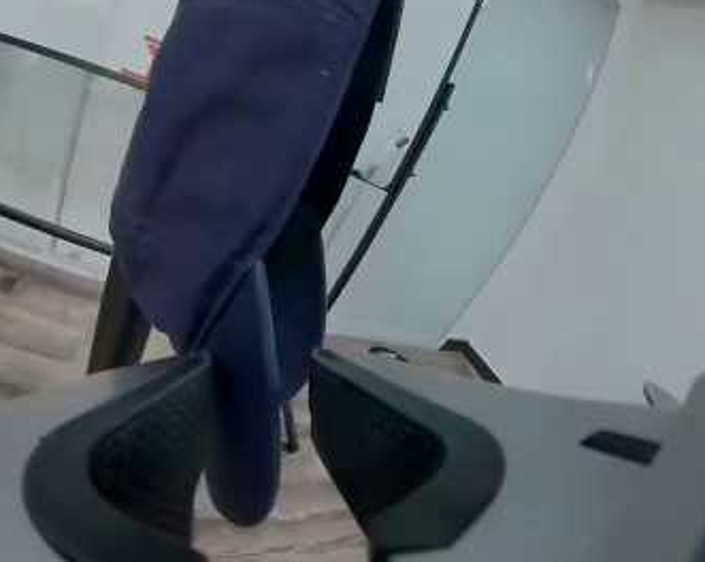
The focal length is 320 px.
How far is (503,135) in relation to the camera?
1.377m

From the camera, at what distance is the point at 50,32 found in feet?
1.045

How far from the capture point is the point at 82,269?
0.951 m

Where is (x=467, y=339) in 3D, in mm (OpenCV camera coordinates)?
(748, 391, 2191)

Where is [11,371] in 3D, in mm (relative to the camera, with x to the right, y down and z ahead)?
(-907, 334, 602)

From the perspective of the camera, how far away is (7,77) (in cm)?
45.5

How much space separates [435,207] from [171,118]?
1.457 metres

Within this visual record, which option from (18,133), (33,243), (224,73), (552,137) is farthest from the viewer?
(552,137)

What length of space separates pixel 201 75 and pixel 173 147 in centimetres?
2.6

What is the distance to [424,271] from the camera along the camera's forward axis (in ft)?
5.499

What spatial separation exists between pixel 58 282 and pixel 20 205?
32.1cm

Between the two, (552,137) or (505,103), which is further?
(552,137)

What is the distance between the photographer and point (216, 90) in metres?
0.082

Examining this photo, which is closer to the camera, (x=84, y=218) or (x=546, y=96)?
(x=84, y=218)

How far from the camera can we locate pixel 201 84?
0.080 meters

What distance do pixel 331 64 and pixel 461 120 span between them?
1.363 meters

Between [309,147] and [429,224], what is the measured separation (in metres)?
1.459

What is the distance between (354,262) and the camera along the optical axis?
0.956 metres

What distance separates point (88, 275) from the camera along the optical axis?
3.203 feet

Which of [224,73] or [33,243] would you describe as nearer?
[224,73]

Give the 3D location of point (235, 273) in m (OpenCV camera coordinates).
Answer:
(-0.037, -0.001, 0.100)

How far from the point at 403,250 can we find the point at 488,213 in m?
0.509

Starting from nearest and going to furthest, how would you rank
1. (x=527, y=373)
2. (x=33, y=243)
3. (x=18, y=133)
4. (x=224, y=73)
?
1. (x=224, y=73)
2. (x=18, y=133)
3. (x=33, y=243)
4. (x=527, y=373)
